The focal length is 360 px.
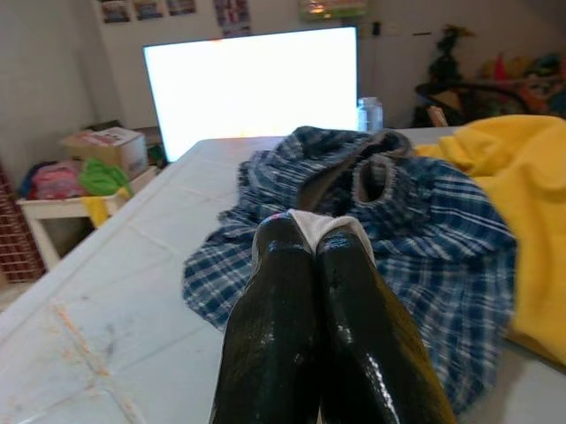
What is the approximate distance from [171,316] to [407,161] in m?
0.212

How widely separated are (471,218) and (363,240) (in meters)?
0.169

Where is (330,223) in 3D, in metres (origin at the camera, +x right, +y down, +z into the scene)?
(0.011, 0.003, 0.091)

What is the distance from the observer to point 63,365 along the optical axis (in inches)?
8.55

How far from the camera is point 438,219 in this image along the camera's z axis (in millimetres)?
246

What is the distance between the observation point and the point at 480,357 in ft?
0.576

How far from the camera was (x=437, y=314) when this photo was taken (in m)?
0.198

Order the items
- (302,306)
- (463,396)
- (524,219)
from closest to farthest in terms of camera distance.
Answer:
(302,306), (463,396), (524,219)

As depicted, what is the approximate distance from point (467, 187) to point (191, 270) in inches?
7.84

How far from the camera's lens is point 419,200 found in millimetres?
259

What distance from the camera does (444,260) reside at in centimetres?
21.9

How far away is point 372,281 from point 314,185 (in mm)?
231

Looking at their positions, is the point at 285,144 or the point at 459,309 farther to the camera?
the point at 285,144

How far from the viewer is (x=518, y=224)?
0.735 ft

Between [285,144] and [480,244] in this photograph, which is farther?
[285,144]

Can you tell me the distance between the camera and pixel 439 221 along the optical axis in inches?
9.63

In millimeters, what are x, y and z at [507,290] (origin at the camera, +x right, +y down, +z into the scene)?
(123, 44, 198)

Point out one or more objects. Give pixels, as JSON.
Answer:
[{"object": "side table", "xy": [72, 202]}, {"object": "bright screen", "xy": [252, 84]}]
